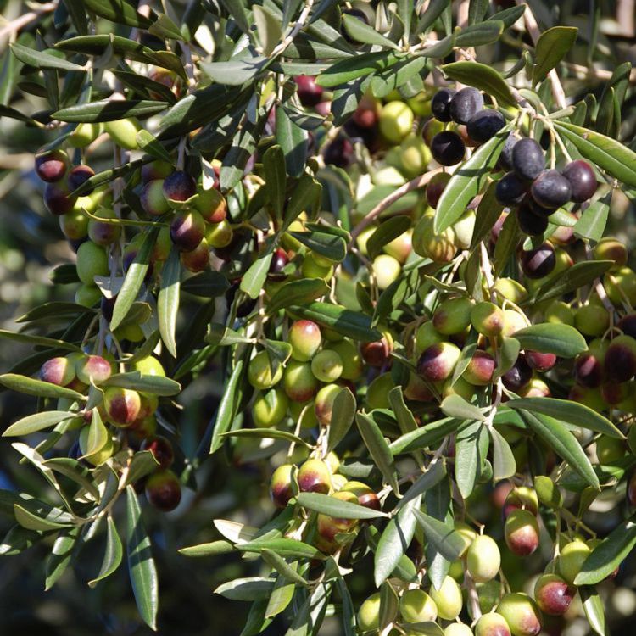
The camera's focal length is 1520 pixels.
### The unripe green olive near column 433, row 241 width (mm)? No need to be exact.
19 mm.

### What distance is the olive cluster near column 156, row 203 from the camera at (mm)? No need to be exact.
695 mm.

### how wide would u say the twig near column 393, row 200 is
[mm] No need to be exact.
5 mm.

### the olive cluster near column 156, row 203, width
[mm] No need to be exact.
96 mm.

